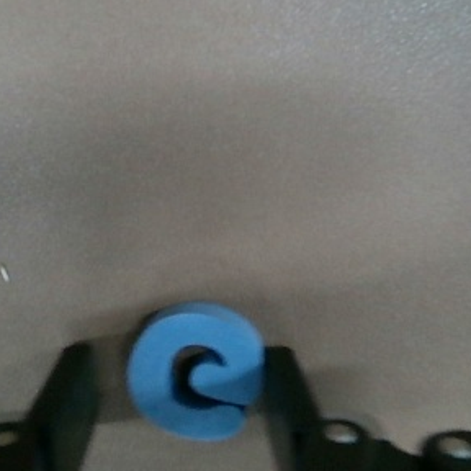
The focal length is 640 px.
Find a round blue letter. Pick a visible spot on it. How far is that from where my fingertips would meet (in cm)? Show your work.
Where the fingertips would meet: pixel (179, 377), depth ~ 16.4 cm
Round blue letter: pixel (193, 370), depth ~ 14.8 cm
Forward = object depth - fingertip depth = 14.8 - 16.4 = -1.6 cm
Right of the fingertips ~ 0.4 cm
Down from the fingertips ~ -0.7 cm
Total distance = sqrt(forward**2 + right**2 + down**2) = sqrt((-1.6)**2 + 0.4**2 + (-0.7)**2) = 1.8 cm
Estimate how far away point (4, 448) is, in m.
0.111
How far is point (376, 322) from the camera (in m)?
0.150
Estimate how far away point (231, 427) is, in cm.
14.9
